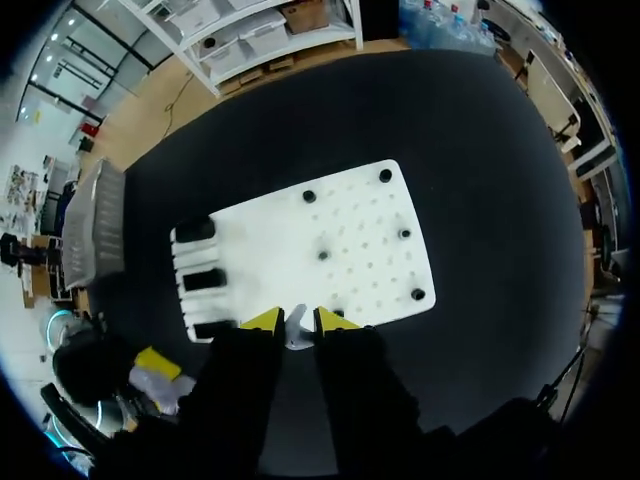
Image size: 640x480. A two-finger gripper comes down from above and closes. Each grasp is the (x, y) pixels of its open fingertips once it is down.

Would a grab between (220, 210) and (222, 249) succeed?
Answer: No

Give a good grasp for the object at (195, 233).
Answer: [[197, 213], [201, 251]]

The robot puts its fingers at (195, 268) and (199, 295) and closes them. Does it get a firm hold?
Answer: Yes

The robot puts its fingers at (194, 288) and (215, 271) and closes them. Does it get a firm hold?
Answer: No

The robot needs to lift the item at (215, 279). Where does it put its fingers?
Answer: [[205, 262], [212, 297]]

